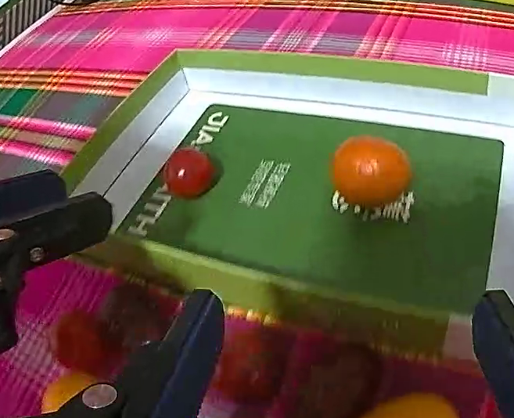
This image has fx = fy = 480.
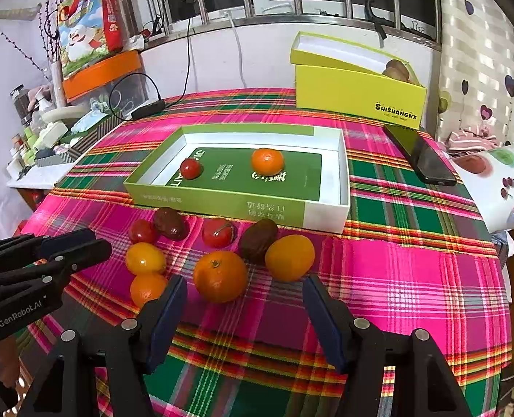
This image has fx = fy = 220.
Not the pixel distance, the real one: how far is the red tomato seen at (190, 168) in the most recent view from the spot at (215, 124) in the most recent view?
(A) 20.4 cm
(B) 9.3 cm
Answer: (B)
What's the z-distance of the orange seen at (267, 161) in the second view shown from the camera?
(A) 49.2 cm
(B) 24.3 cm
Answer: (B)
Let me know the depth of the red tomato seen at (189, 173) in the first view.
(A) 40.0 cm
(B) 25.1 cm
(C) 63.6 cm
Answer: (B)
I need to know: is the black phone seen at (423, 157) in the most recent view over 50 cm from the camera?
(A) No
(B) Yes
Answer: (A)
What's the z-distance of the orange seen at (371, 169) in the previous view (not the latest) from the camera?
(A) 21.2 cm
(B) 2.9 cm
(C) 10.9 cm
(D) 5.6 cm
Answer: (A)
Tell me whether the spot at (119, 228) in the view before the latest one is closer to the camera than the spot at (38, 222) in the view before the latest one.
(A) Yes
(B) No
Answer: (B)
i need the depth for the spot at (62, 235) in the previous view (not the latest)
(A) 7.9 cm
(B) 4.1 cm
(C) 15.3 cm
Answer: (C)
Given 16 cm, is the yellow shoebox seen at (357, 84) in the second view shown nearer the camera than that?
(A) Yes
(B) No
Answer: (B)
